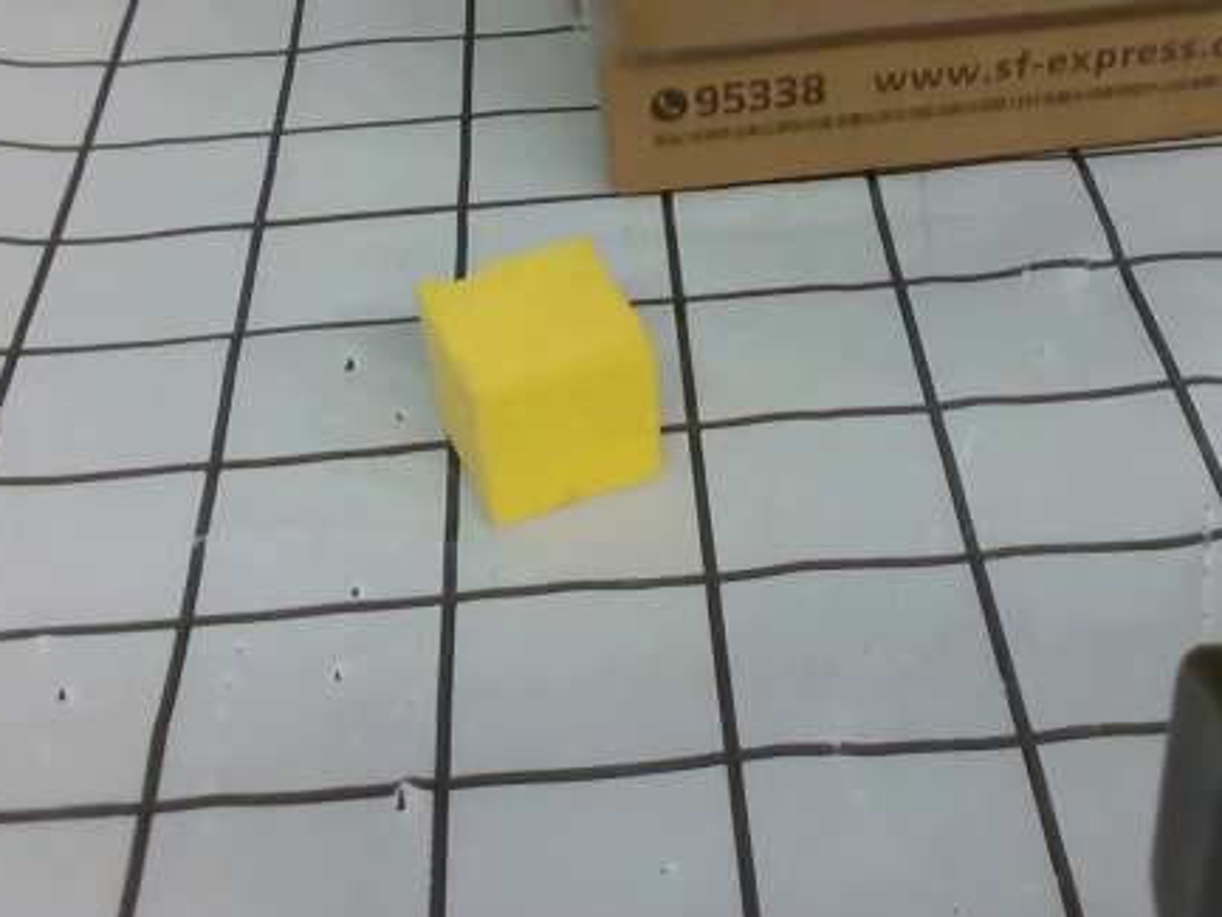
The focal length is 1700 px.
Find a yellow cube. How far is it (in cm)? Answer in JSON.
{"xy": [534, 342], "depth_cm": 31.6}
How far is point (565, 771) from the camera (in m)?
0.287
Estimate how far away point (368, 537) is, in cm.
33.1
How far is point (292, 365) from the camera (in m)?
0.371
